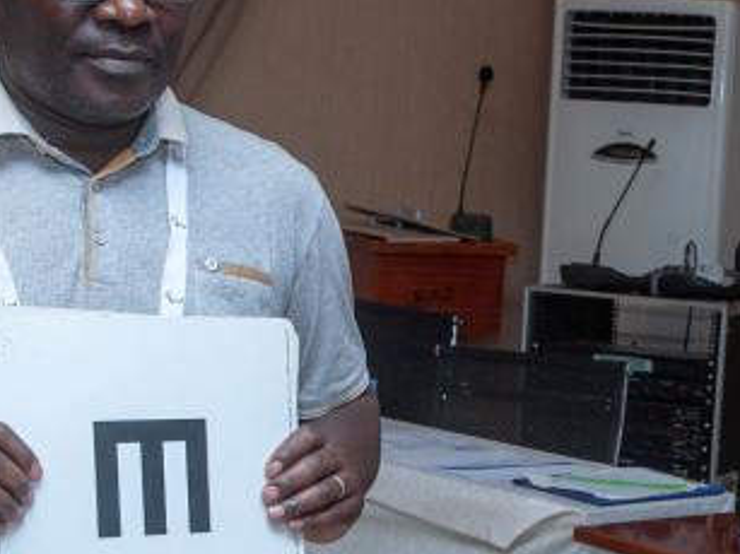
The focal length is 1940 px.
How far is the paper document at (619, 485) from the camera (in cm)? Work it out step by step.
Opposite edges: (517, 485), (720, 486)
True size ≈ 37.9 cm
Apparent size = √((720 - 517)² + (486 - 485)²) = 203 px
Distance = focal length × true size / apparent size = 1940 × 37.9 / 203 = 362.2 cm
